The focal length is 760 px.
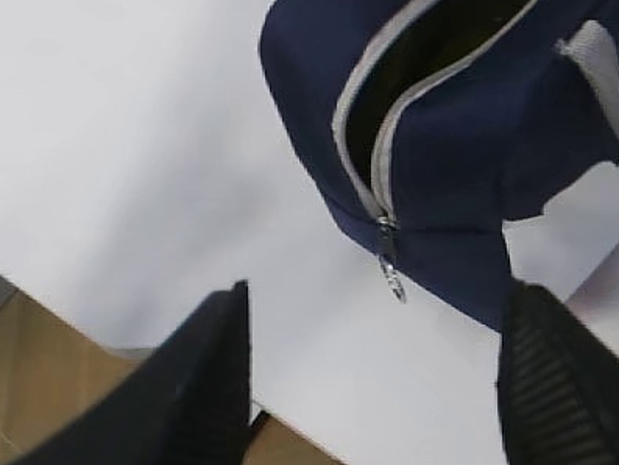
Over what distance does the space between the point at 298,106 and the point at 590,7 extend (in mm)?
128

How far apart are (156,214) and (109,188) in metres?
0.052

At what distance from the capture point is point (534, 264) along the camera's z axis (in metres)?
0.452

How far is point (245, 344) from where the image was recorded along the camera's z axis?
0.383ft

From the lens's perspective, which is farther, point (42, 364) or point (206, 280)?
point (42, 364)

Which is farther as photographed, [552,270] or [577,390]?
[552,270]

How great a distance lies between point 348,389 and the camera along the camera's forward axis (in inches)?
17.37

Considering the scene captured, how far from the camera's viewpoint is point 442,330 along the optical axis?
1.457 ft

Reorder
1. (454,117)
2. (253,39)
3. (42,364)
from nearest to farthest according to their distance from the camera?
(454,117), (253,39), (42,364)

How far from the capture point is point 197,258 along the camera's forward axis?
0.524 m

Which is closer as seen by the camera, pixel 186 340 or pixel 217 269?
pixel 186 340

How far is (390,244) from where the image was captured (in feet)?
1.273

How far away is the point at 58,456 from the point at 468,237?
1.013 ft

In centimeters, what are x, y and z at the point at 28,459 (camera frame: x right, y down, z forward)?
(-2.7, 2.2, 7.8)

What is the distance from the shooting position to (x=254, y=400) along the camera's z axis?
45.6 cm

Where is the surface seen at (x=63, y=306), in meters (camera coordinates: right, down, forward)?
(-0.162, 0.048, 0.533)

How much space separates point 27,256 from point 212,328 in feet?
1.638

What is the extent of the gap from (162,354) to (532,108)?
0.692 ft

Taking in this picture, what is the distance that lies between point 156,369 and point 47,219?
51.8cm

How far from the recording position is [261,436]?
1.311m

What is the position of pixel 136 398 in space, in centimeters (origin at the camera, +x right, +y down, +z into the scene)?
(-1.9, 1.8, 8.9)

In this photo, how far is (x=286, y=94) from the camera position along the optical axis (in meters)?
0.336

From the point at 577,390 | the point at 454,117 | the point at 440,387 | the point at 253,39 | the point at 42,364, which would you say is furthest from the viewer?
the point at 42,364
